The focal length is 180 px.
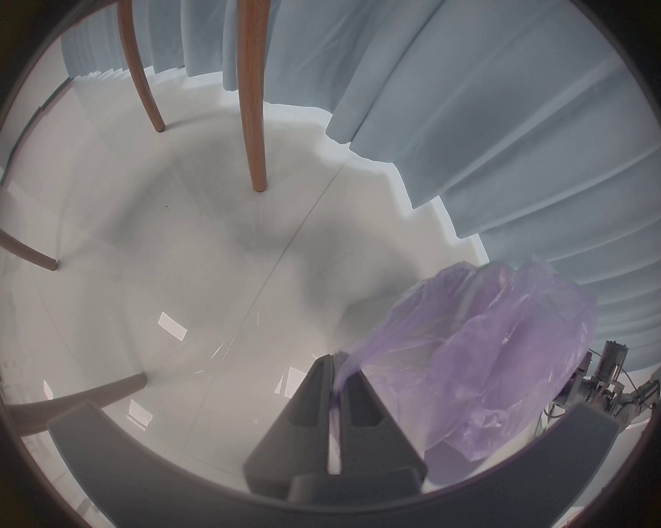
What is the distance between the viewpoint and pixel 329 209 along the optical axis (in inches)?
13.89

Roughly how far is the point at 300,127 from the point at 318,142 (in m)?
0.069

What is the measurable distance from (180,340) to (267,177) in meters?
0.337

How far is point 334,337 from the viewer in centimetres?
30.2

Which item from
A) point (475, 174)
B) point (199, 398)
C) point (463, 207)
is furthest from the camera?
point (463, 207)

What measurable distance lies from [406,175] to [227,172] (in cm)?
40.4

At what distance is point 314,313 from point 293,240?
136mm

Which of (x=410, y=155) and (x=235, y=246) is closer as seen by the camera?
(x=235, y=246)

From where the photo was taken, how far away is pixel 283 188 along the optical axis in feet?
1.089

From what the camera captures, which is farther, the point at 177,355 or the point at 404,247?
the point at 404,247

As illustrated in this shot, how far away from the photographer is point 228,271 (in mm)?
272

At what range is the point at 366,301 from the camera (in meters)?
0.335

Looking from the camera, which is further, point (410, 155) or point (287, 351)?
point (410, 155)

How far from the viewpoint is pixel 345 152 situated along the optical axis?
0.401m

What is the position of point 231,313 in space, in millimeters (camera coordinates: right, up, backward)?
(-159, -80, -259)

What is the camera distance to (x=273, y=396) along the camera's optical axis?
0.245 m

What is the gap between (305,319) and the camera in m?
0.295

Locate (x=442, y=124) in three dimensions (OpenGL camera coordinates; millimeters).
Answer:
(226, 280, -264)

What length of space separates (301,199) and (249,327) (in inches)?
9.90

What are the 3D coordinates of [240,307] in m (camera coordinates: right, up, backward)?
(-0.145, -0.070, -0.266)

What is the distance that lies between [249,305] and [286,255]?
0.105 m

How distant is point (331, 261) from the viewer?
0.331 meters

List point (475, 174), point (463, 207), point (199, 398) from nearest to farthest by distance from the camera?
point (199, 398), point (475, 174), point (463, 207)
